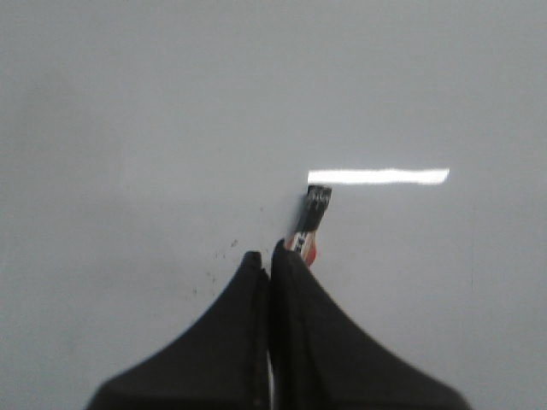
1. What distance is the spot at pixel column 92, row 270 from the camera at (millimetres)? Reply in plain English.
Along the camera's viewing axis, the spot at pixel column 92, row 270 is 393 mm out.
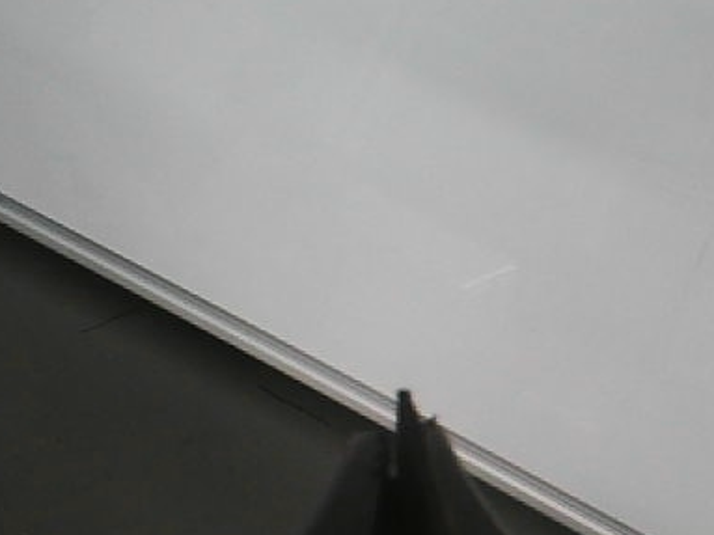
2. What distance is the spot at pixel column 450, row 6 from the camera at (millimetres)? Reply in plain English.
Along the camera's viewing axis, the spot at pixel column 450, row 6 is 377 mm out.
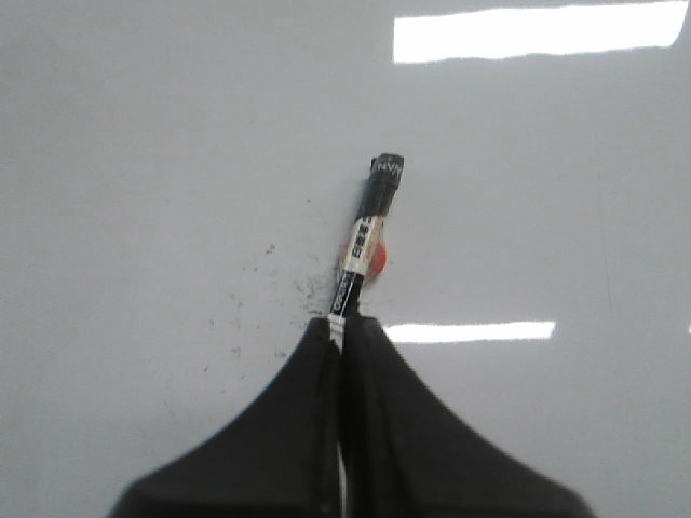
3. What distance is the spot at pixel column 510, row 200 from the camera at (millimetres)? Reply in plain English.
Along the camera's viewing axis, the spot at pixel column 510, row 200 is 357 mm out.
